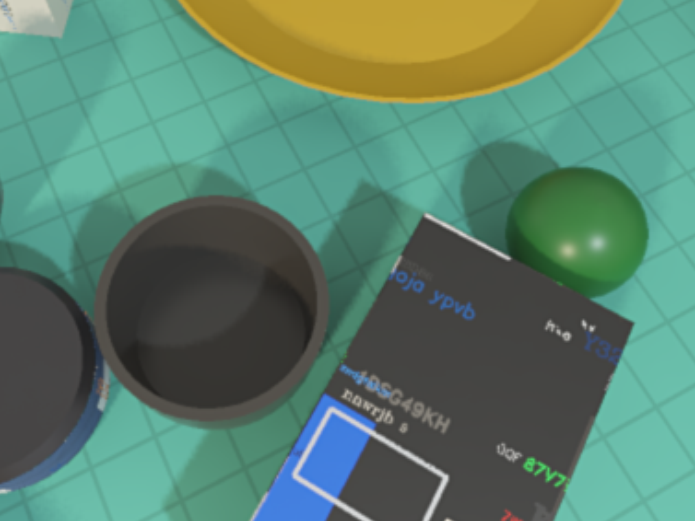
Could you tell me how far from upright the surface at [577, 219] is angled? 68 deg.
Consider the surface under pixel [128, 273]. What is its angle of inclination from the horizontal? 88 deg.
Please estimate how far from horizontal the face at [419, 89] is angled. 34 deg.
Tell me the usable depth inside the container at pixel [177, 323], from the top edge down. 5cm.
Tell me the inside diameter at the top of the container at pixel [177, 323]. 8cm.
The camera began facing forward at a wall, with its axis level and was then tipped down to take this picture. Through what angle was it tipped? 69 deg.
